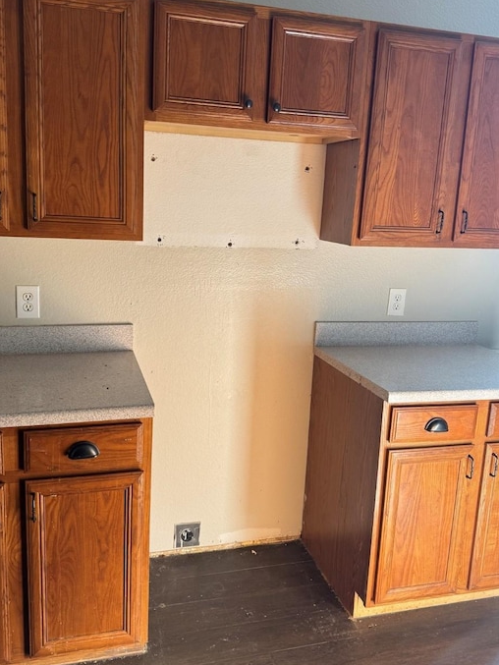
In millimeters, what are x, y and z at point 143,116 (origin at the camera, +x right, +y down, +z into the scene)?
(-319, -653, 1759)

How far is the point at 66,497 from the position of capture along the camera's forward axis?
1.69 m

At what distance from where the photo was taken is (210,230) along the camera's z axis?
7.24 ft

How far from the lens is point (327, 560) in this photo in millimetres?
2367

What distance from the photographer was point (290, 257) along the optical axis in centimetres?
234

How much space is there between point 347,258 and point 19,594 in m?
1.66

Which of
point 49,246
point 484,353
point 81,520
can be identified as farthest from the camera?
point 484,353

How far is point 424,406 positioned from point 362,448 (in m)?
0.27

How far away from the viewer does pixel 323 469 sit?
2.40m

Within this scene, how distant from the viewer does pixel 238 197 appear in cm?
221

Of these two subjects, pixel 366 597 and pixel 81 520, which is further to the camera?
pixel 366 597

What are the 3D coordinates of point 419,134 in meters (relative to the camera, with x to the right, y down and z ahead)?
(0.59, -0.69, 2.04)

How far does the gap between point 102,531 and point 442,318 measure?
5.45 feet

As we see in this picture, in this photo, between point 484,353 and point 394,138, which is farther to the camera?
point 484,353

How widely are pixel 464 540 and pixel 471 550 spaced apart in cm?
5

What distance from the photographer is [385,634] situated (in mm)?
2115

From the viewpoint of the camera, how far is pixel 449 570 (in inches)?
84.6

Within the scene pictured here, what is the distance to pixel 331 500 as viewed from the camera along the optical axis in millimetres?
2330

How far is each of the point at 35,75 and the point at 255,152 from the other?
0.84m

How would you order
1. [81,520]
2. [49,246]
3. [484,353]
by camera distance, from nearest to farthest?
[81,520]
[49,246]
[484,353]

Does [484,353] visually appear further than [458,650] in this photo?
Yes

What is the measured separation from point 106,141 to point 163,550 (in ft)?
5.37

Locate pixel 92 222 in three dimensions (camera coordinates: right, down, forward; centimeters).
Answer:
(-48, -34, 179)
